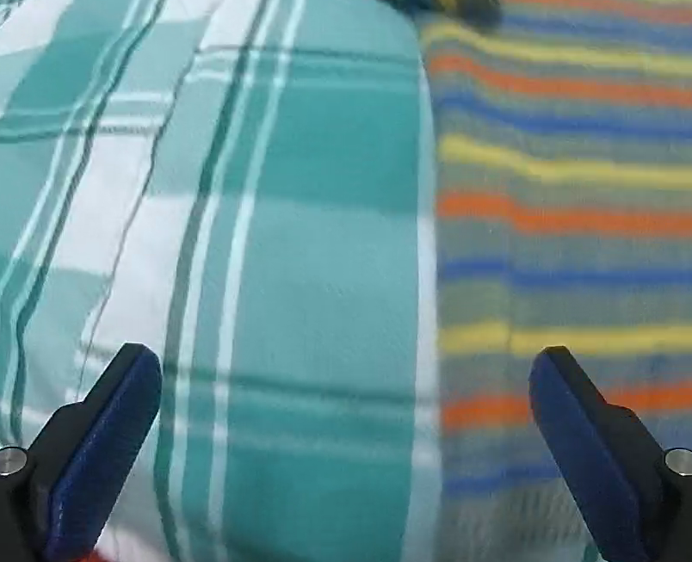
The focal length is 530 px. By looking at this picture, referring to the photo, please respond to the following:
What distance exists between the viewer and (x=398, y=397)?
0.215 metres

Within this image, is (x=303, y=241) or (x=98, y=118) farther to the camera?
(x=98, y=118)

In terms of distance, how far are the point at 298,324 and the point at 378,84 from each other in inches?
5.46

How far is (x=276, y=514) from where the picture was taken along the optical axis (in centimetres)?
20.7

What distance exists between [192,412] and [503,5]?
0.966 feet

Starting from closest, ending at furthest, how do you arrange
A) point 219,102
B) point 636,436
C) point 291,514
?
1. point 636,436
2. point 291,514
3. point 219,102

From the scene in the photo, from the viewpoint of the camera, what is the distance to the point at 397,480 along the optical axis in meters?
0.208

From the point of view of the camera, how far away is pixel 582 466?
88mm

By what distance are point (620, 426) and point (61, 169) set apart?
30.1cm

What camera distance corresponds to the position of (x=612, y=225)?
0.224m

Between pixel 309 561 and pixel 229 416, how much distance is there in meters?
0.071

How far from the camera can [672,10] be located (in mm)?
281

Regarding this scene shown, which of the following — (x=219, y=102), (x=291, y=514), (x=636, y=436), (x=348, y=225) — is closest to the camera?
(x=636, y=436)

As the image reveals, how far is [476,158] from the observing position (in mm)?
246

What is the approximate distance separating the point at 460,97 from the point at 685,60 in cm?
15.7

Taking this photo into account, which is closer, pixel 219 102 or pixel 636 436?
pixel 636 436

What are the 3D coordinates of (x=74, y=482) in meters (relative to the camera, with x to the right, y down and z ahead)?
(-0.043, 0.034, 0.073)

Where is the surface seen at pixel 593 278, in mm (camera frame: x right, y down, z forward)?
(109, 1, 216)

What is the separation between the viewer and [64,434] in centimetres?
8.1

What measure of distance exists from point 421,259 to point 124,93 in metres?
0.209

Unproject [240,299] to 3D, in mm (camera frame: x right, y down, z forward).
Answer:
(-47, 9, 233)

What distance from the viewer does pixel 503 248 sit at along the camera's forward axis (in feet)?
0.740

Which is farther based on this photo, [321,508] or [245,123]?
[245,123]
